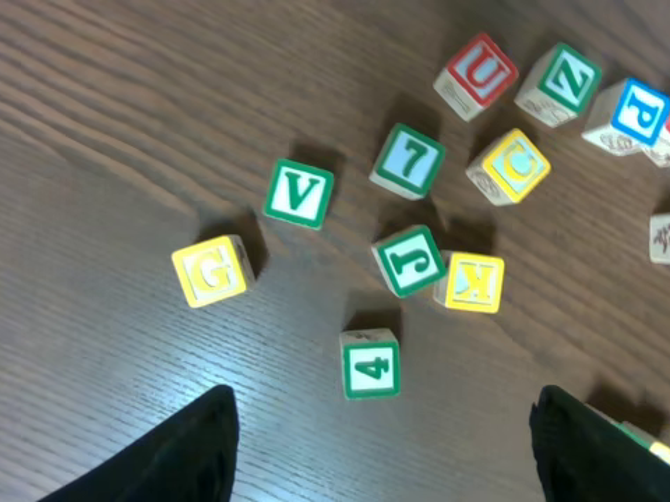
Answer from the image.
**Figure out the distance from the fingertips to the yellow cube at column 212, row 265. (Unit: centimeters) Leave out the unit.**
16.0

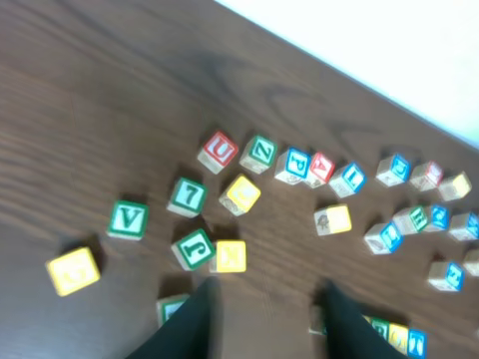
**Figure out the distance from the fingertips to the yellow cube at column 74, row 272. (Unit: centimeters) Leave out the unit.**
23.7

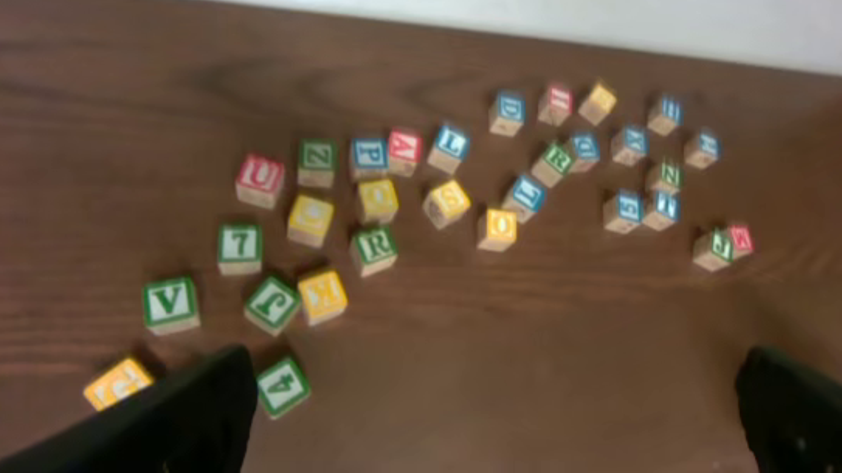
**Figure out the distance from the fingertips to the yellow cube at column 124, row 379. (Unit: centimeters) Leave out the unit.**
34.4

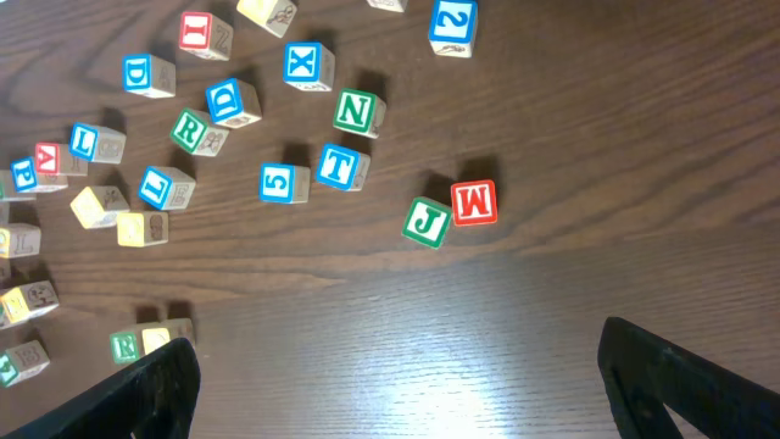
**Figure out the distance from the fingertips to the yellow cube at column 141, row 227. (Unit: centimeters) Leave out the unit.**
34.3

